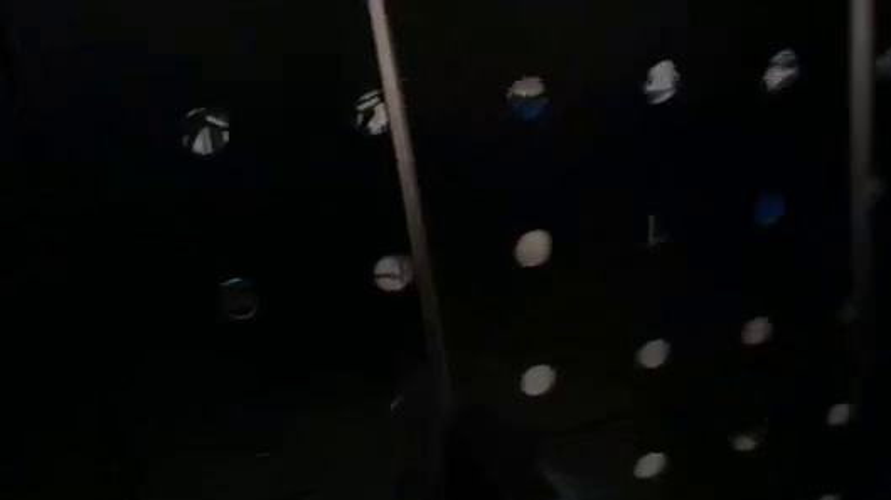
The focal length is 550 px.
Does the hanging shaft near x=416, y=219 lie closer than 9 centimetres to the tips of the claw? yes
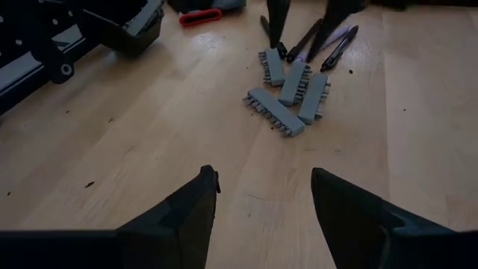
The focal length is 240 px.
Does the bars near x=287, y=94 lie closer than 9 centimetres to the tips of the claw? no
